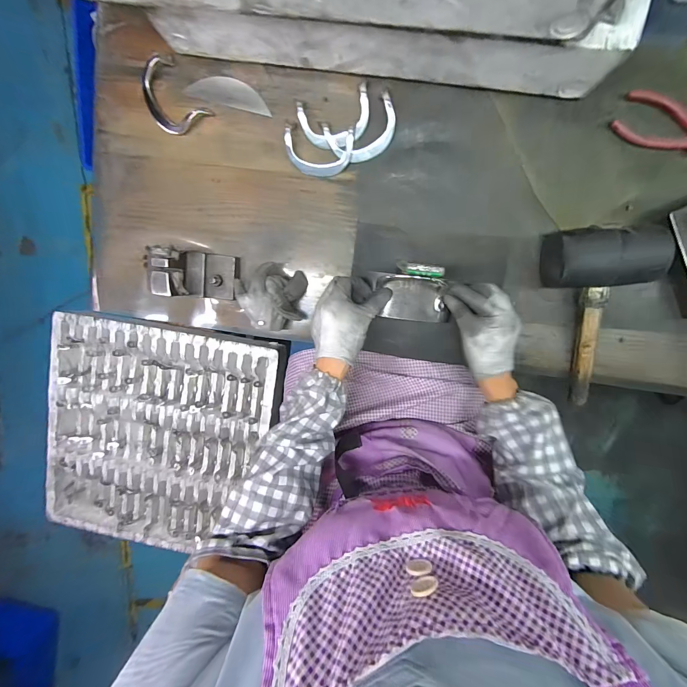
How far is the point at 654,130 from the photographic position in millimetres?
410

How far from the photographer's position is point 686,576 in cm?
140.6

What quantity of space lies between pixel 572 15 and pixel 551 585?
46.4 cm

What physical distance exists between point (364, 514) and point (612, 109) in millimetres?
560

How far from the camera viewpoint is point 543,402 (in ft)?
1.279

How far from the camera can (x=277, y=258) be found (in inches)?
19.06

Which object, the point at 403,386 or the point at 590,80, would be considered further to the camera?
the point at 403,386

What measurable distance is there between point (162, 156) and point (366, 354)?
0.436 metres

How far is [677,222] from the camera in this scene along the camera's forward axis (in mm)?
402

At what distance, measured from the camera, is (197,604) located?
26.7 cm

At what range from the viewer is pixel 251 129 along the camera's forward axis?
462 millimetres

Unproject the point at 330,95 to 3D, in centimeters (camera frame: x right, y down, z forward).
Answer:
(-1.7, -33.5, 44.7)

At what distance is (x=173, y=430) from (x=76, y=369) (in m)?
0.287

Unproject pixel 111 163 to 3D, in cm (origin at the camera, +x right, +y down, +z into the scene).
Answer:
(-34.4, -26.7, 49.2)

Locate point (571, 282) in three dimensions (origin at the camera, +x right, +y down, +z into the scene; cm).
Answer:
(27.0, -7.2, 39.3)

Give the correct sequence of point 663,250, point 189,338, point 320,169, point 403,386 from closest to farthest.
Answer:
point 663,250
point 320,169
point 403,386
point 189,338

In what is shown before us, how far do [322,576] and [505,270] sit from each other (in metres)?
0.414

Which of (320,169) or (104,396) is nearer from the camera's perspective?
(320,169)

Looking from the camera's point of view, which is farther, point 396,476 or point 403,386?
point 403,386

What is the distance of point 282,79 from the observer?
45.5 cm

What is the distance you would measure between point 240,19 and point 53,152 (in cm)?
149.6

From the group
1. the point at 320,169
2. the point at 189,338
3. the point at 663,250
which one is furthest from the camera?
the point at 189,338

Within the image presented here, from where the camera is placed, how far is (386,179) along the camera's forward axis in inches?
17.71
